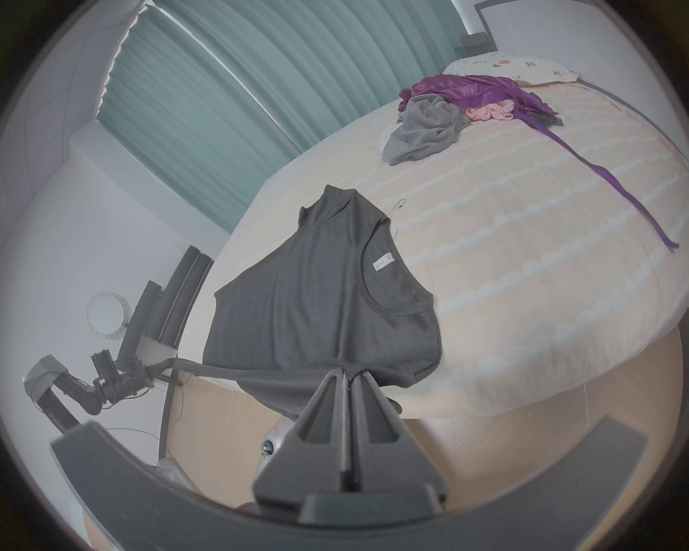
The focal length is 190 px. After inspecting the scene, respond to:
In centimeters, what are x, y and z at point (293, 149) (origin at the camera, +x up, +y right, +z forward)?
(115.0, -46.5, 146.6)

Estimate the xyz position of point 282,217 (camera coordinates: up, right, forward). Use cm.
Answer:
(20.5, -21.6, 62.2)

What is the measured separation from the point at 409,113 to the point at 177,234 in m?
2.690

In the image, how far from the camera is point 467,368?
15.0cm

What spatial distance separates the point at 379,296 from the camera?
246 mm

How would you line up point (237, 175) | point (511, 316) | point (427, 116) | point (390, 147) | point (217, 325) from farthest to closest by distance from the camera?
point (237, 175) > point (217, 325) > point (390, 147) > point (427, 116) > point (511, 316)

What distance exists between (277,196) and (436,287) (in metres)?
0.870

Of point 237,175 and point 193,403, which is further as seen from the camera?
point 237,175

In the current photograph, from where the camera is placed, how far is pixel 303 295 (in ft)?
1.094

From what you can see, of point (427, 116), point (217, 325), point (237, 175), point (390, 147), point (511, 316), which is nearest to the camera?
point (511, 316)

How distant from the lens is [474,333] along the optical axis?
16.2 cm

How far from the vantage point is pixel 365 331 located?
0.745ft

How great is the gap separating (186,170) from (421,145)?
2542mm

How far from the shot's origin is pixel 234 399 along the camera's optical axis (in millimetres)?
902

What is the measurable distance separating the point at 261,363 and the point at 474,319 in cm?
33.7

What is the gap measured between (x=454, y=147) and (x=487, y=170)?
126 mm

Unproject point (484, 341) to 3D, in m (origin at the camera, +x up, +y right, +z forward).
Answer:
(-0.065, 0.139, 0.152)

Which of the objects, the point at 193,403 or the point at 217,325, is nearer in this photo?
the point at 217,325

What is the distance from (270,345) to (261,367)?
0.043m

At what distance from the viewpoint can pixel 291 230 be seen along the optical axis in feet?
1.695

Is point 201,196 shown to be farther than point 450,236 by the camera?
Yes

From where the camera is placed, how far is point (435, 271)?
22.1cm

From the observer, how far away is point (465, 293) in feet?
0.615
